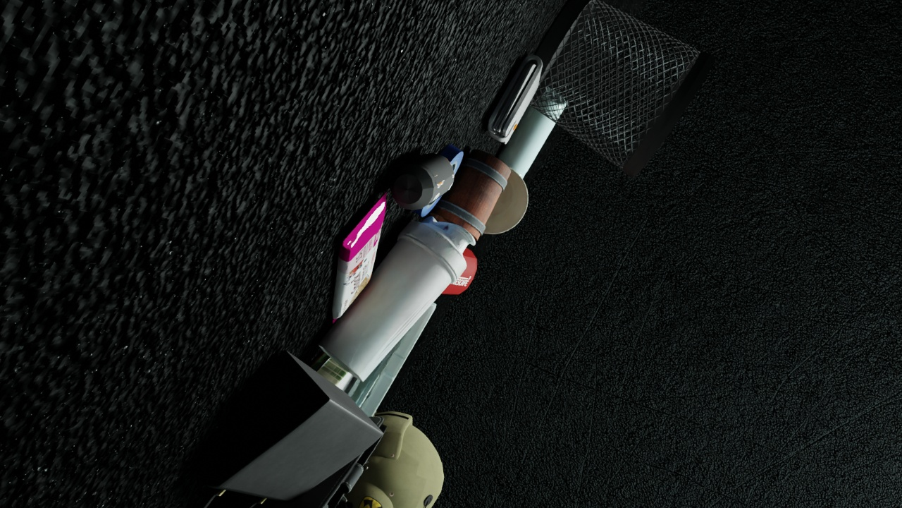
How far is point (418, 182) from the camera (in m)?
0.635
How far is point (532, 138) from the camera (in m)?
1.206
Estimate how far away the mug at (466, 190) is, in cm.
95.3
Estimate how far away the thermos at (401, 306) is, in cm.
80.4
